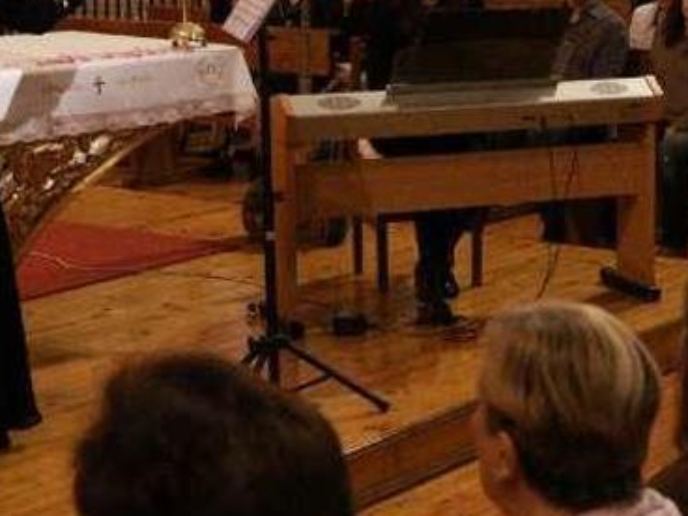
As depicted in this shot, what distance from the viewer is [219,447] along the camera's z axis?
1.47 m

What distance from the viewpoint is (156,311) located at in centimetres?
551

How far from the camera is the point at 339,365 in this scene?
15.9ft

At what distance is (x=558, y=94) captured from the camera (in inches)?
197

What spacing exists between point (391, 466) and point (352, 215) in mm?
945

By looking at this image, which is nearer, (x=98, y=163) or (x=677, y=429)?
(x=677, y=429)

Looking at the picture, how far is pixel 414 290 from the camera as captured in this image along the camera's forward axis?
5.61m

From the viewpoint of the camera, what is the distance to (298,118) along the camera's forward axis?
4.73 metres

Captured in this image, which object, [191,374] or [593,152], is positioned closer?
[191,374]

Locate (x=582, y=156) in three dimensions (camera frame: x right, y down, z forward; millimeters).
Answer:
(716, -308, 5258)

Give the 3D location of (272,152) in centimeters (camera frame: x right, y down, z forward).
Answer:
(-18, -27, 457)

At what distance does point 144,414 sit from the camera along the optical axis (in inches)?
59.1

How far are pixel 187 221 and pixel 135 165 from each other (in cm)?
118

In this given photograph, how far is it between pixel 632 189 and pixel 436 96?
0.87m

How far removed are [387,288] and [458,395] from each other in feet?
3.73

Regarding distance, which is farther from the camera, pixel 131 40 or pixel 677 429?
pixel 131 40

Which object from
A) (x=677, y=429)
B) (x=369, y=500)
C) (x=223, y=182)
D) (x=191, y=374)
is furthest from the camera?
(x=223, y=182)

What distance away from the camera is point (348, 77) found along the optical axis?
714cm

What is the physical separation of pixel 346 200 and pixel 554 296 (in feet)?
3.22

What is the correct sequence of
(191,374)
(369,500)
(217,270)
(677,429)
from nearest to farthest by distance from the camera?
(191,374), (677,429), (369,500), (217,270)

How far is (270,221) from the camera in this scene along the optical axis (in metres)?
4.38

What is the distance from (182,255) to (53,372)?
1667 mm

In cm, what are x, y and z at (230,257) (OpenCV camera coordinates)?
(-40, 0, 637)
